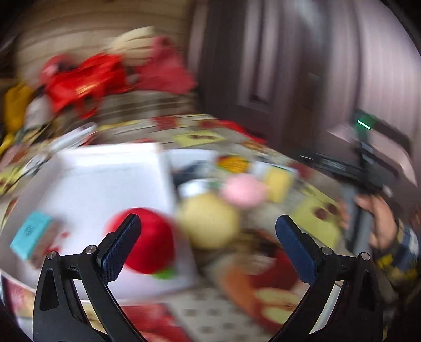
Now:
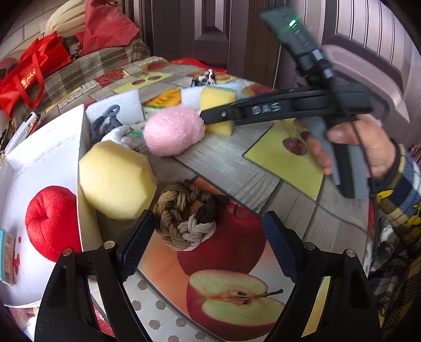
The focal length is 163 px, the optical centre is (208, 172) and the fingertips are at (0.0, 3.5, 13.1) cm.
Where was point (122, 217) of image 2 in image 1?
[212, 246]
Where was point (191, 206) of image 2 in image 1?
[257, 245]
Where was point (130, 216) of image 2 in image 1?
[217, 247]
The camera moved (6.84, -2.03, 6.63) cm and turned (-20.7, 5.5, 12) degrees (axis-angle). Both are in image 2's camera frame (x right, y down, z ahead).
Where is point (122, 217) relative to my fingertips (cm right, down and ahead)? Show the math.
In image 1: (212, 246)
Lens distortion: too large to triangulate
Estimated depth ≈ 11.6 cm
Right of the camera ≈ -7.0 cm
Down from the camera ≈ 3.7 cm
Offset = (right, down, depth) - fingertips = (-7.0, 3.7, 11.6) - (0.0, 3.5, 13.1) = (-7.0, 0.2, -1.5) cm
Between the fingers? no
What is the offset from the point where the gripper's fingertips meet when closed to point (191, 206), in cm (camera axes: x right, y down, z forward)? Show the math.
In image 1: (257, 245)
Lens distortion: too large to triangulate
Estimated depth ≈ 13.0 cm
Right of the camera = (x - centre x) × depth / focal length = (191 - 208) × 13.0 / 163 = -1.4 cm
Down from the camera = (y - centre y) × depth / focal length = (206 - 172) × 13.0 / 163 = 2.7 cm
Offset = (right, down, depth) - fingertips = (-1.4, 2.7, 13.0) - (0.0, 3.5, 13.1) = (-1.4, -0.8, -0.1) cm
Between the fingers? yes
